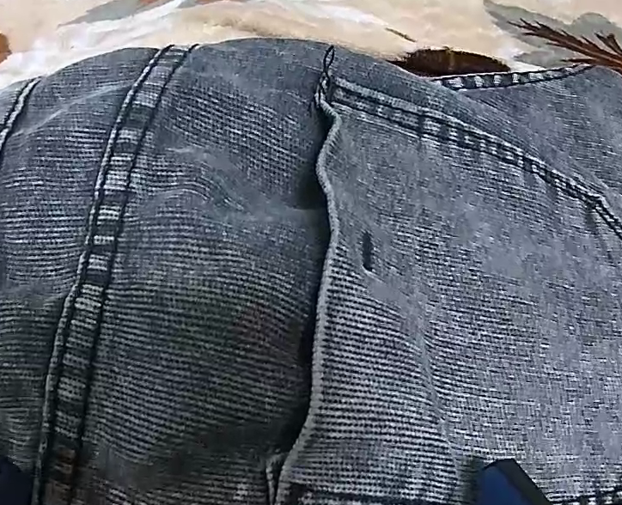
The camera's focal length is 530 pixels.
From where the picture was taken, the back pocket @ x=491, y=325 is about 12 centimetres away.
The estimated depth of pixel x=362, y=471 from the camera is 10 centimetres.
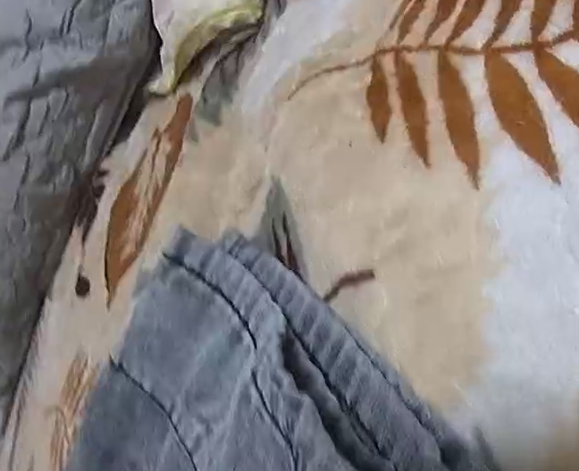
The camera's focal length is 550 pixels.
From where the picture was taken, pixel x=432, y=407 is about 13 centimetres away.
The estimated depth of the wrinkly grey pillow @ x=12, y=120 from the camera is 46 centimetres.
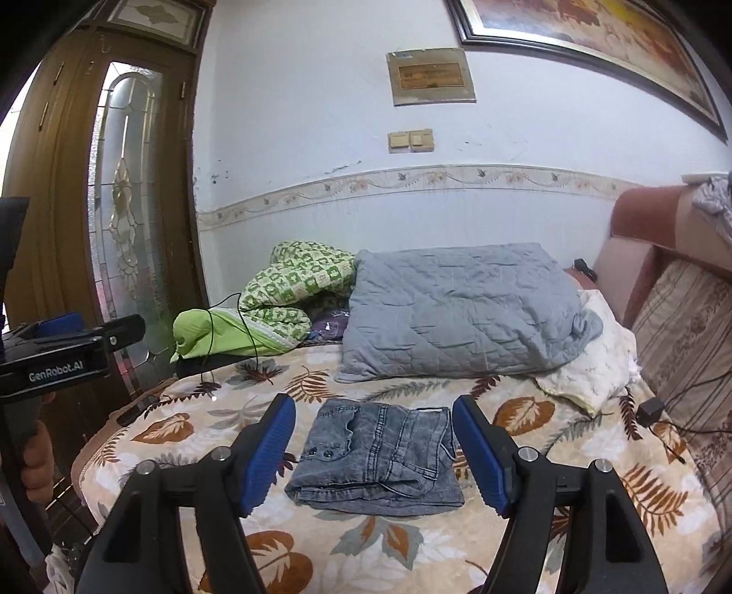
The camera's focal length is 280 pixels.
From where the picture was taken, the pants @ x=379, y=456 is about 34 centimetres away.
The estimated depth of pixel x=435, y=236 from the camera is 98 centimetres.
